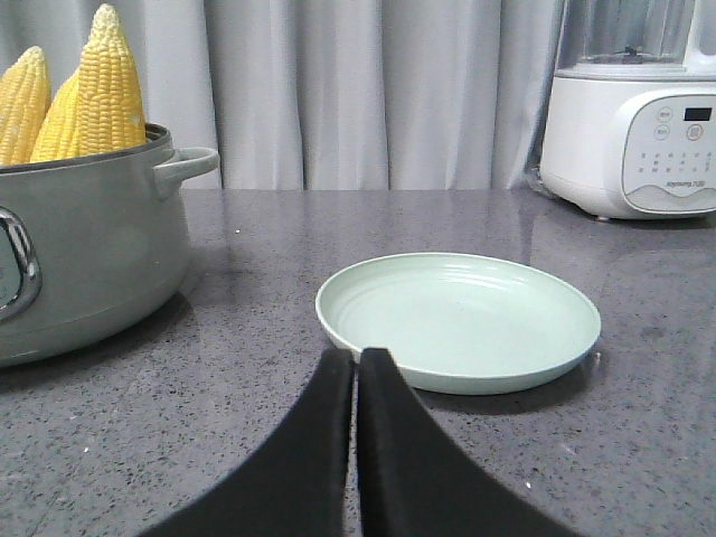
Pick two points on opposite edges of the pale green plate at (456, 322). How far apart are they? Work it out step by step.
Actual size ≈ 18.5 cm
Edge pixels: (318, 316), (600, 330)
Size in the image = √((600 - 318)² + (330 - 316)²) = 282 px
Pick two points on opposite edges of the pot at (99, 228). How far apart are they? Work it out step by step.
Actual size ≈ 11.8 cm
Edge pixels: (79, 158), (128, 326)
Size in the image = √((128 - 79)² + (326 - 158)²) = 175 px
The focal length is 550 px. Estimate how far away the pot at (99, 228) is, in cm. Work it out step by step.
Distance from the camera = focal length × actual size / size in the image = 550 × 11.8 / 175 = 37.1 cm
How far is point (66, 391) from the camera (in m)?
0.345
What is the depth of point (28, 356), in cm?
34.8
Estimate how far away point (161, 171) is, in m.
0.387
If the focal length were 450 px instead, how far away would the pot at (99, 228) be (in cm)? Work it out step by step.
Distance from the camera = focal length × actual size / size in the image = 450 × 11.8 / 175 = 30.3 cm
